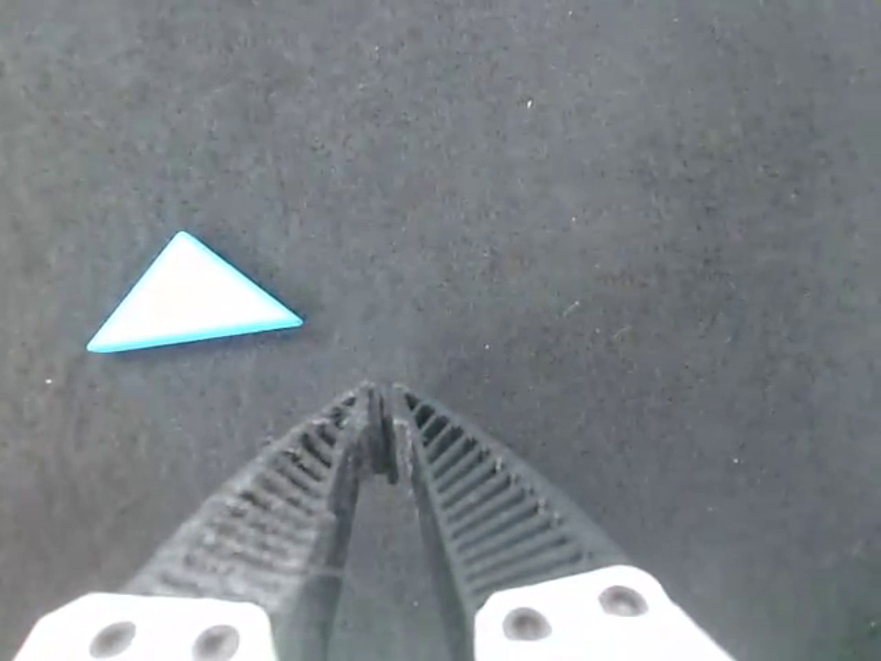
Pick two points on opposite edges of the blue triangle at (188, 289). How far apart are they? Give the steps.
Real size ~ 2.5 cm
Endpoints: (180, 231), (195, 341)
Size in the image = sqrt((195 - 180)**2 + (341 - 231)**2) = 111 px
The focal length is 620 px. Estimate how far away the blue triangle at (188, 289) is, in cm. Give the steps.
Distance from the camera = focal length * real size / size in the image = 620 * 2.5 / 111 = 14.0 cm
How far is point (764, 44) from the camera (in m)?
0.16
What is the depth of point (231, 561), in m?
0.08
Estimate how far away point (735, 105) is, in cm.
15.6
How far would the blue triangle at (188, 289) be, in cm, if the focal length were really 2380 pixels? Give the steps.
Distance from the camera = focal length * real size / size in the image = 2380 * 2.5 / 111 = 53.6 cm
